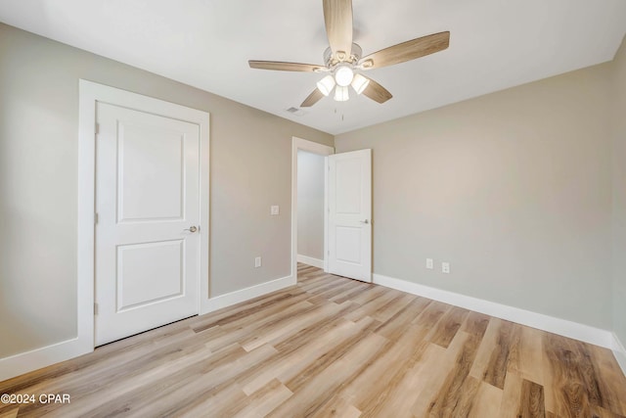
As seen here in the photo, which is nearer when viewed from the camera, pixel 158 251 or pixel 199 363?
pixel 199 363

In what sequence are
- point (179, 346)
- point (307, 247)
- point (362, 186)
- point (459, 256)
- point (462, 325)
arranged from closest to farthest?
point (179, 346), point (462, 325), point (459, 256), point (362, 186), point (307, 247)

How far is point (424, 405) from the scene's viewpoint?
1.36 meters

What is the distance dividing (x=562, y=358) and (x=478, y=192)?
1570 millimetres

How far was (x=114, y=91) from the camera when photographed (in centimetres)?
194

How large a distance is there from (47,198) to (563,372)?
3.95 metres

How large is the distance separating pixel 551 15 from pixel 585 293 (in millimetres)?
2249

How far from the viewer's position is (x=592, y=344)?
1.97 m

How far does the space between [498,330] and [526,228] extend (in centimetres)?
104

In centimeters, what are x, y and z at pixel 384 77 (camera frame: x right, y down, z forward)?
(68, -124, 216)

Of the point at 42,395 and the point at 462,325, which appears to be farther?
the point at 462,325

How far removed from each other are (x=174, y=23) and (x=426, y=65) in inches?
77.4

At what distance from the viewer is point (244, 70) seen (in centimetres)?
209

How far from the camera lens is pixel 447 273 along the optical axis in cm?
280

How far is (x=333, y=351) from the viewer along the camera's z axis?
185cm

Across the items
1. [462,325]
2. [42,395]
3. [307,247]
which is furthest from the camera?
[307,247]

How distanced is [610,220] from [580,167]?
50 centimetres

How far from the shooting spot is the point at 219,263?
2596mm

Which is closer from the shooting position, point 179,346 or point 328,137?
point 179,346

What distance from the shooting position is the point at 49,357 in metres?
1.67

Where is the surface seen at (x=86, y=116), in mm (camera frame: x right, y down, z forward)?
(-1792, -728, 1811)

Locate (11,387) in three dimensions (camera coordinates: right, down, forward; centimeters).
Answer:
(-194, 115, 147)

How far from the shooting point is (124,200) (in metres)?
2.00
